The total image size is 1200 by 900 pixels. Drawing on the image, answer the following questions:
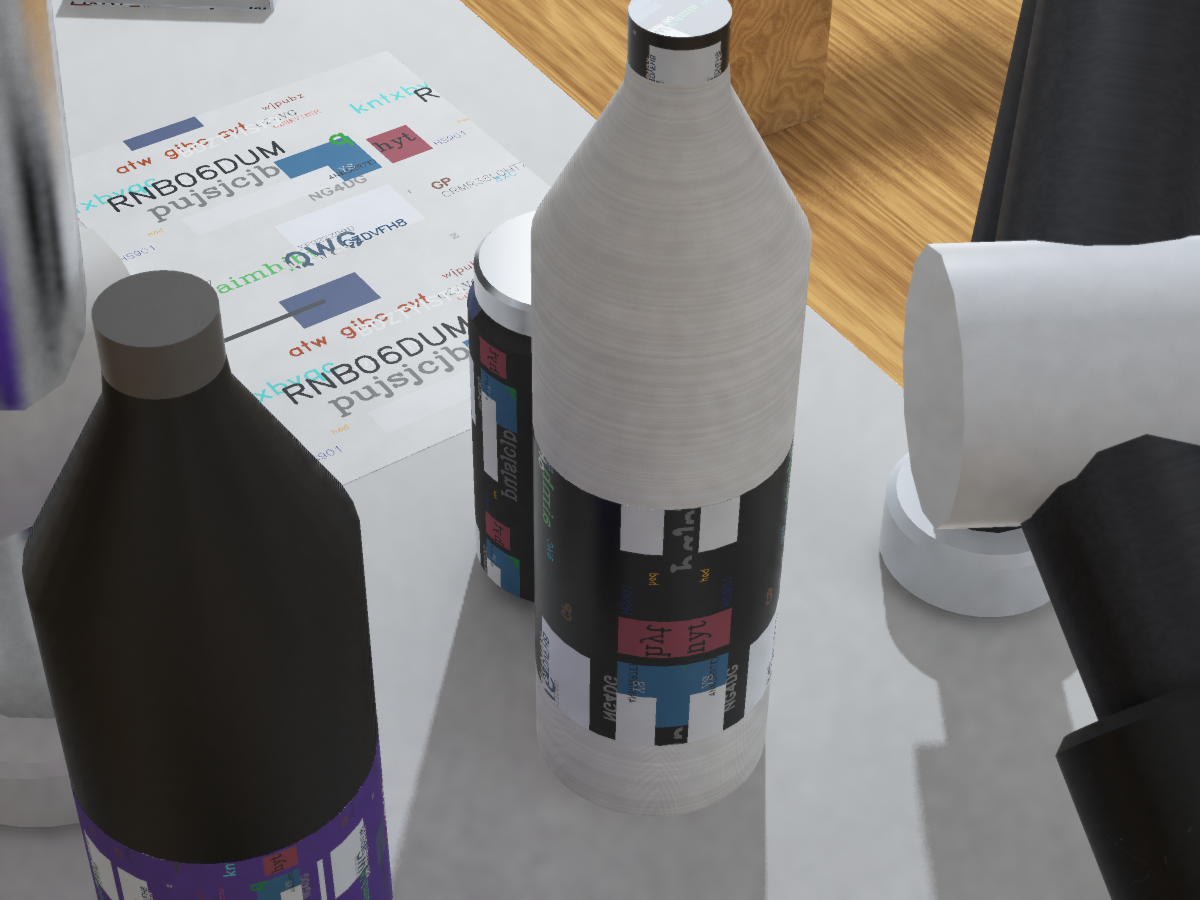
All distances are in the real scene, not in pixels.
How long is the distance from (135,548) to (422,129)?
0.64 m

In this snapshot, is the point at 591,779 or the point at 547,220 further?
the point at 591,779

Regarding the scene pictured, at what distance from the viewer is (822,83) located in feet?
7.97

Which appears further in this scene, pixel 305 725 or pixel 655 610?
pixel 655 610

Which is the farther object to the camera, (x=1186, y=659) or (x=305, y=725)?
(x=305, y=725)

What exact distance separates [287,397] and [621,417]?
1.104ft

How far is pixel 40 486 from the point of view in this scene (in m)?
0.69

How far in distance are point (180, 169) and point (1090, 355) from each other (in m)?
0.75

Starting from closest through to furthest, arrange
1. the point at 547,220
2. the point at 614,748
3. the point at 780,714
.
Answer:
the point at 547,220
the point at 614,748
the point at 780,714

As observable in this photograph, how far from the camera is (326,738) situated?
571 mm

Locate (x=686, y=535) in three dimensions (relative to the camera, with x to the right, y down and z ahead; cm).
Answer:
(2.8, 2.8, 69.5)

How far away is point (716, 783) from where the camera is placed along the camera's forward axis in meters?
0.79

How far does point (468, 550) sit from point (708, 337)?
0.28 m

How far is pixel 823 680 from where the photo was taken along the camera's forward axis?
84.1 cm

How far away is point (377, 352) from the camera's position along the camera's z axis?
3.253ft

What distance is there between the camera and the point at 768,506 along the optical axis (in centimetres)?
70.9

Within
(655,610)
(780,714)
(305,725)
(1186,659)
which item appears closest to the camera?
(1186,659)

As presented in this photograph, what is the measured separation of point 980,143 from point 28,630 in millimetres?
1844

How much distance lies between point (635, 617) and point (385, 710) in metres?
0.15

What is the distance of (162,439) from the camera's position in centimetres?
51.5

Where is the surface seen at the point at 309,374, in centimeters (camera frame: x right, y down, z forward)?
(-13.3, -3.5, 97.9)

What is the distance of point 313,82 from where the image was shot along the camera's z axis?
3.826ft

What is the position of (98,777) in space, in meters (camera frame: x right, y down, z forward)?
(-0.133, 0.087, 0.569)
